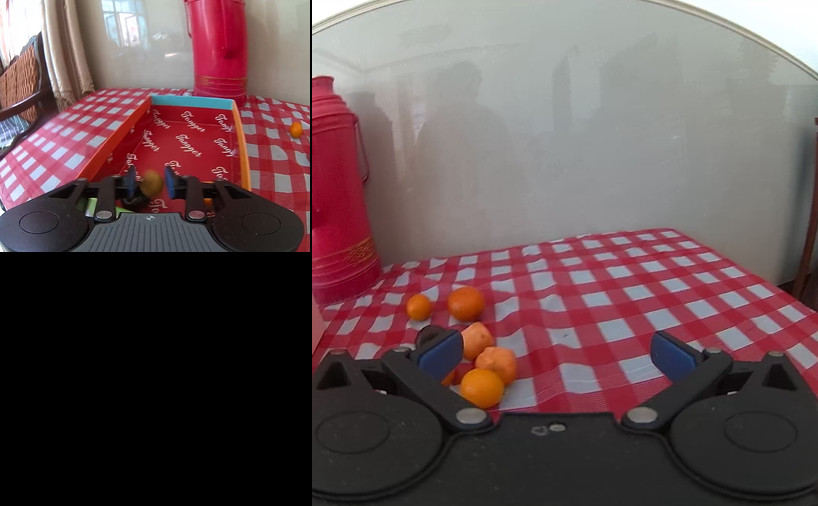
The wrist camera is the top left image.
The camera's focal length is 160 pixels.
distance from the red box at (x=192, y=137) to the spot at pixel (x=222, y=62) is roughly 17.9 centimetres
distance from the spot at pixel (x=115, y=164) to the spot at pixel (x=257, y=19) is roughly 52.2 centimetres
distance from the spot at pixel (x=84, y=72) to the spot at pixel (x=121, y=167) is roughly 54.3 centimetres
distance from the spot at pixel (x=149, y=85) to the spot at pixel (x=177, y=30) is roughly 23.2 centimetres
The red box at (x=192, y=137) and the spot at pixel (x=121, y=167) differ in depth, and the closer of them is the spot at pixel (x=121, y=167).
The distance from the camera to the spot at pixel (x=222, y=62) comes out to 30.1 centimetres.
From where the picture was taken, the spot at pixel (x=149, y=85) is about 58.2 centimetres away.
